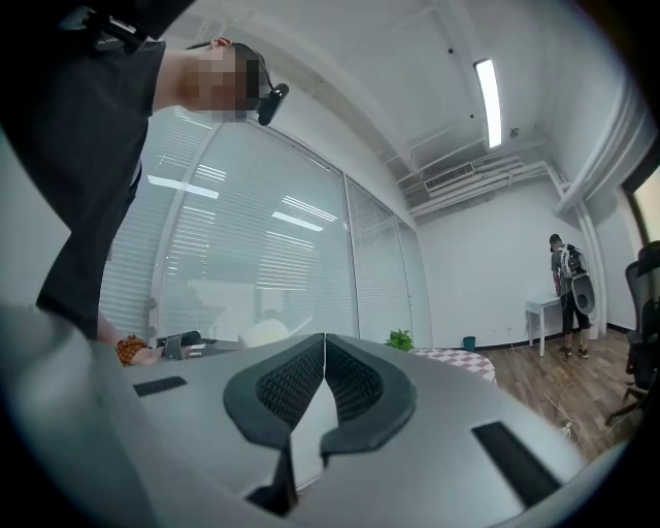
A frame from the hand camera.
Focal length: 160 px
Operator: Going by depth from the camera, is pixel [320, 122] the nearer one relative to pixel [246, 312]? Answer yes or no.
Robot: no
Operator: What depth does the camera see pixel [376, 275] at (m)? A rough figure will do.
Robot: Its depth is about 1.4m.
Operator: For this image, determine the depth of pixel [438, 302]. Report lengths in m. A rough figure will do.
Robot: About 2.5m.
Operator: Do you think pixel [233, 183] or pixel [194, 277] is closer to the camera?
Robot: Pixel [194, 277], by the look of it.
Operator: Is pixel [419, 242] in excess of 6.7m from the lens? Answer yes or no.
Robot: no
